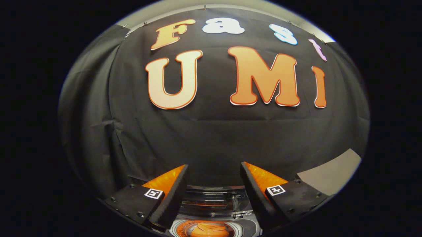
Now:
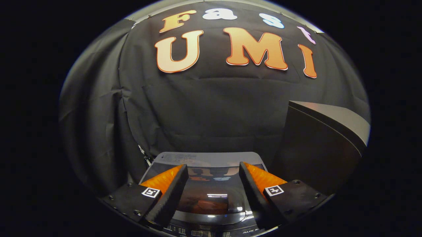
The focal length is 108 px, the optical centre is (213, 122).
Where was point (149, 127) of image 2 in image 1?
[145, 160]
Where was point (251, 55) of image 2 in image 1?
[260, 89]
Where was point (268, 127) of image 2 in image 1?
[270, 167]
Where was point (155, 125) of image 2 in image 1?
[152, 159]
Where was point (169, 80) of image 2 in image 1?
[163, 116]
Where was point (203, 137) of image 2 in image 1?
[202, 176]
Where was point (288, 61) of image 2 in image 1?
[301, 93]
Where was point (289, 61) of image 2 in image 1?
[302, 92]
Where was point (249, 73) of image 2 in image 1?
[256, 114]
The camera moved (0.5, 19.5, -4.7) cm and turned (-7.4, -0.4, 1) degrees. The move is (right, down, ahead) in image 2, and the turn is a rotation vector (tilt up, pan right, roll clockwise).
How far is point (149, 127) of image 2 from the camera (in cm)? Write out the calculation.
Same point in image 1: (145, 160)
Lens distortion: too large to triangulate
Depth by eye ≈ 71.5 cm
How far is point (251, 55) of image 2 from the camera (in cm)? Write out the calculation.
Same point in image 1: (260, 89)
Lens distortion: too large to triangulate
Depth by eye ≈ 45.1 cm
